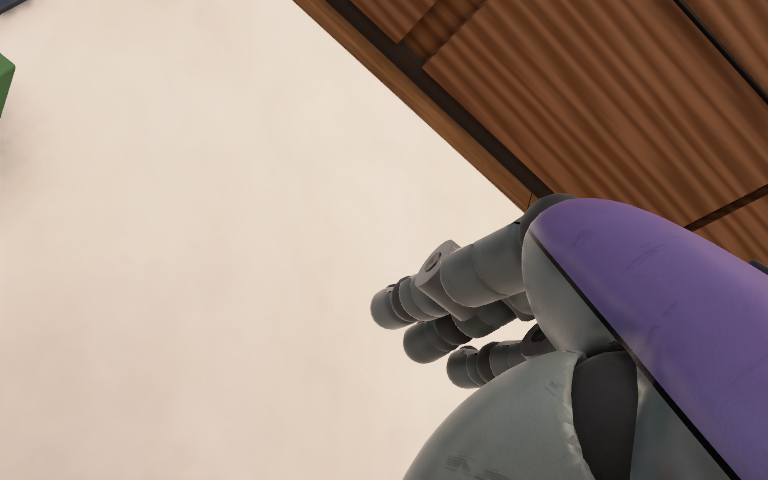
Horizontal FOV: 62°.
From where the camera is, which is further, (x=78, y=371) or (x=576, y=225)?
(x=78, y=371)

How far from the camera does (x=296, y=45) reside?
21.76 inches

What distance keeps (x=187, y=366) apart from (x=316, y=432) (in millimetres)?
89

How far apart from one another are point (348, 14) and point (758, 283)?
1974mm

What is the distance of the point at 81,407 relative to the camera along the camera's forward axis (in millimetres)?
323

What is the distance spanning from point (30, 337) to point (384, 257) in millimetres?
253

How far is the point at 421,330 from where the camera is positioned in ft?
0.672

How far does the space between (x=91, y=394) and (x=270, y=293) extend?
12.7 cm

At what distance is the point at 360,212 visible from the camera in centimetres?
50.6

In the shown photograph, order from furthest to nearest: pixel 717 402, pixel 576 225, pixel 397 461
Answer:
pixel 397 461
pixel 576 225
pixel 717 402

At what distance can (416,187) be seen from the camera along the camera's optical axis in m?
0.562

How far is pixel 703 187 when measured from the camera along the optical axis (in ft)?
6.224

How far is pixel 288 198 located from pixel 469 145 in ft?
5.311

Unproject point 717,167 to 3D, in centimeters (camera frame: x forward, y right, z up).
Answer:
(184.2, 95.7, 20.8)

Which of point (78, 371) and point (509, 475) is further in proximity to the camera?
point (78, 371)

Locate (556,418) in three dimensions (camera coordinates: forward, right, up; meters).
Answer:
(0.078, 0.021, -0.022)

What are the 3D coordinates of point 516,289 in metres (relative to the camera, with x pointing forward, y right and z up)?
(0.146, 0.030, -0.011)

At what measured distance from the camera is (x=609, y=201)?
11.7 centimetres

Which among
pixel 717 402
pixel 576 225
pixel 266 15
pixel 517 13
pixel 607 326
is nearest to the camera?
pixel 717 402

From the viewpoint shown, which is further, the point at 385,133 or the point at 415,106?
the point at 415,106

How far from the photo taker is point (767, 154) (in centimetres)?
177.0

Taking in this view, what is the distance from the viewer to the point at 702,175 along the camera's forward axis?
187.4cm

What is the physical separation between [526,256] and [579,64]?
181.1 centimetres
